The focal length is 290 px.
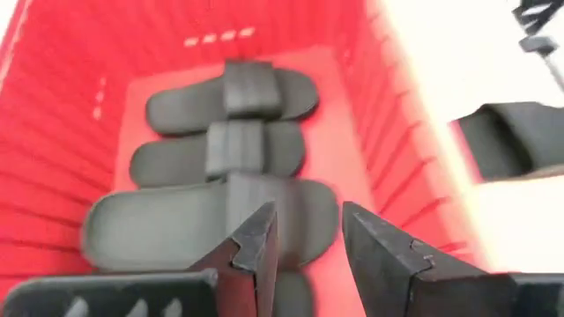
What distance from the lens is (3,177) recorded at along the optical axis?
28.2 centimetres

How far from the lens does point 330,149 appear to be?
434 mm

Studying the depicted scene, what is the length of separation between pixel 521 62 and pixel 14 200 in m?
0.728

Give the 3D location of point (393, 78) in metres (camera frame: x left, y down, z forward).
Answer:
(-0.099, -0.075, 0.258)

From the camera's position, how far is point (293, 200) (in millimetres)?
329

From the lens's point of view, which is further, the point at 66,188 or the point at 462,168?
the point at 66,188

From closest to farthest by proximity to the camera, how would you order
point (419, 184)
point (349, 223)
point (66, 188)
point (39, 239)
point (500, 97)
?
1. point (349, 223)
2. point (419, 184)
3. point (39, 239)
4. point (66, 188)
5. point (500, 97)

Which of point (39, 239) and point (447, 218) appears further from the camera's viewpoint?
point (39, 239)

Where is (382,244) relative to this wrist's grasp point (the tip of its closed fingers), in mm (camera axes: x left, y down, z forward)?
(-15, 2, -37)

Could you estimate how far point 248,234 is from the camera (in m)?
0.077

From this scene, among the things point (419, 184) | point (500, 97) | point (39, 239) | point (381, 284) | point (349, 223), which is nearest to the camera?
point (381, 284)

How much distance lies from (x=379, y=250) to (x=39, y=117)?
418 mm

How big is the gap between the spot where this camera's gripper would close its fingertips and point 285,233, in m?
0.213

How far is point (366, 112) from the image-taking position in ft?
1.198

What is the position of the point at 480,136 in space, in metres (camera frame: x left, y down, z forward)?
(-0.276, -0.036, 0.398)

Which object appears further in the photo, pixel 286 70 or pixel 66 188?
pixel 286 70

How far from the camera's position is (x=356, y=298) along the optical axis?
347 mm

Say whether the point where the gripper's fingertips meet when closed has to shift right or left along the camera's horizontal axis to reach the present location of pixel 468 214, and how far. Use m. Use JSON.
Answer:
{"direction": "right", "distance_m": 0.112}

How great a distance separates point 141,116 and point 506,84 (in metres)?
0.612

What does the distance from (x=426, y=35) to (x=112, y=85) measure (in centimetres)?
56.7

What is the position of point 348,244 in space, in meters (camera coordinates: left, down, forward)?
(-0.022, 0.028, 0.098)

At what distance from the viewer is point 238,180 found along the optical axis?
31.0 cm

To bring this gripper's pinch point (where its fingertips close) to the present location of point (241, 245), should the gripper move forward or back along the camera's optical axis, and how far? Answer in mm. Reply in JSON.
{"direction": "back", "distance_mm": 39}

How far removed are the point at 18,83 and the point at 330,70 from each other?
1.396ft

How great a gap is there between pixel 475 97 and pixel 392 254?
49.7cm

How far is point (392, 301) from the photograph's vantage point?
68mm

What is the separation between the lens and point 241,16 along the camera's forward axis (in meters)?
0.449
